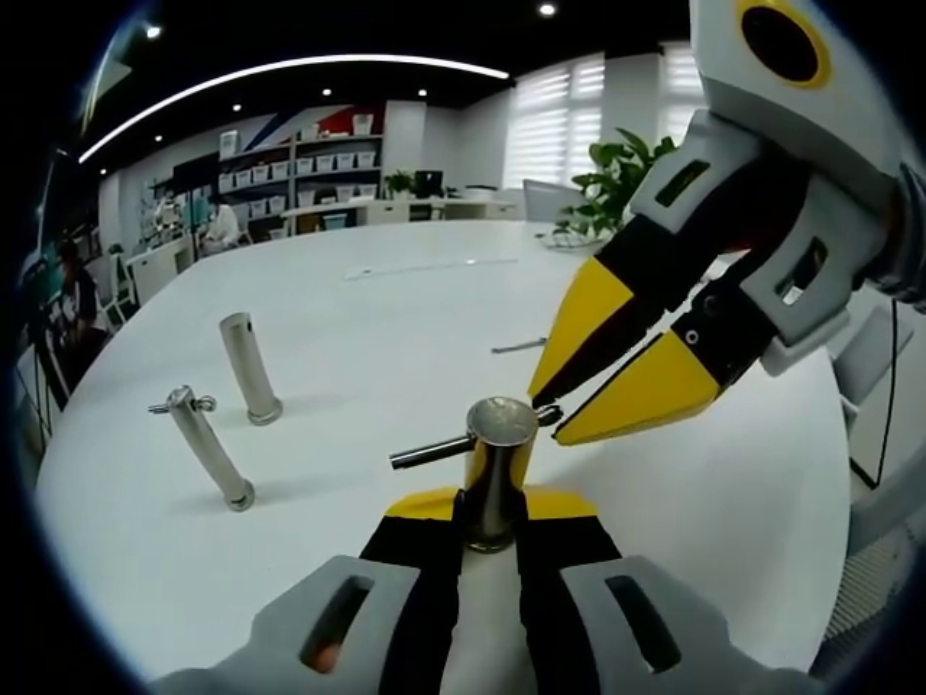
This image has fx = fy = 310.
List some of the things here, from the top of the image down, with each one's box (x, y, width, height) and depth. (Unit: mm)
1. white window blind: [504, 55, 101, 133]; 2607 mm
2. white storage bin: [352, 114, 21, 22]; 3506 mm
3. green potted plant: [554, 127, 122, 113]; 635 mm
4. white storage bin: [336, 153, 18, 16]; 3640 mm
5. white storage bin: [315, 155, 19, 17]; 3481 mm
6. white storage bin: [271, 162, 18, 18]; 3195 mm
7. green potted plant: [385, 169, 29, 31]; 2749 mm
8. white storage bin: [336, 185, 18, 18]; 3846 mm
9. white storage bin: [298, 190, 17, 17]; 3607 mm
10. white storage bin: [269, 195, 17, 19]; 3420 mm
11. white storage bin: [249, 198, 19, 22]; 3291 mm

